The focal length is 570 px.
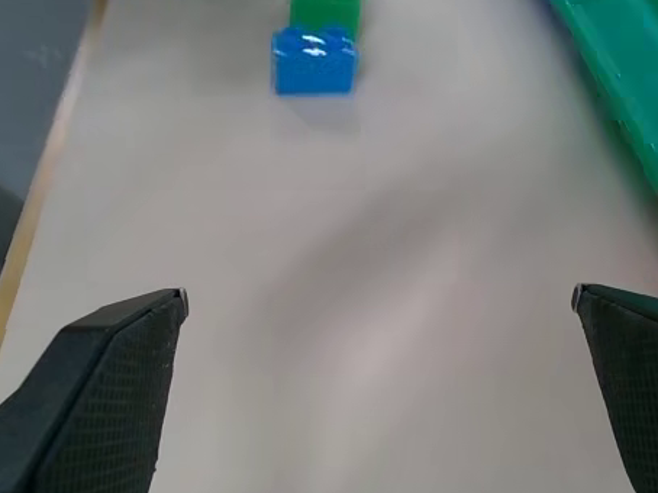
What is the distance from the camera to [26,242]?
0.582 feet

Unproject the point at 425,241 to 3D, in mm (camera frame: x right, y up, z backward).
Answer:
(32, 2, -190)

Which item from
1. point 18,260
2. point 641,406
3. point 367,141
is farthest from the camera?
point 367,141

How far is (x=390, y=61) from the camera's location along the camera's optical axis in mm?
252

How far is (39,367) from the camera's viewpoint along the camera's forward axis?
2.70 inches

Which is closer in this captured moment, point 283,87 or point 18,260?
point 18,260

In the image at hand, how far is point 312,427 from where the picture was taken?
0.15m

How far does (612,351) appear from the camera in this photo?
88mm

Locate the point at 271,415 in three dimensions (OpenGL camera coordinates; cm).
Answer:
(-1.5, -4.4, -14.9)

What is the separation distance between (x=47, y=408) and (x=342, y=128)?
0.18 metres

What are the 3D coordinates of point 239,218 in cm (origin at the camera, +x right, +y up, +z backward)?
(-2.9, 0.9, -19.2)

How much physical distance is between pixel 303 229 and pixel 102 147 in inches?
3.16

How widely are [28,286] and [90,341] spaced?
0.379 ft

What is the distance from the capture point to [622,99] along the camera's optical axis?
0.648 ft

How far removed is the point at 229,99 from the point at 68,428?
0.18 m

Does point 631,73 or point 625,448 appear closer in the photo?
point 625,448

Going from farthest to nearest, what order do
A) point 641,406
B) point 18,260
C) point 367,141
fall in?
point 367,141 → point 18,260 → point 641,406

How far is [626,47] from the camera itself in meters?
0.20

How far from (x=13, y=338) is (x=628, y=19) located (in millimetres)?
231

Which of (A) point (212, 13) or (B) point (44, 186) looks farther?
(A) point (212, 13)

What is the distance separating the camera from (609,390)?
88 millimetres

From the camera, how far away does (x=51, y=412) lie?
62mm
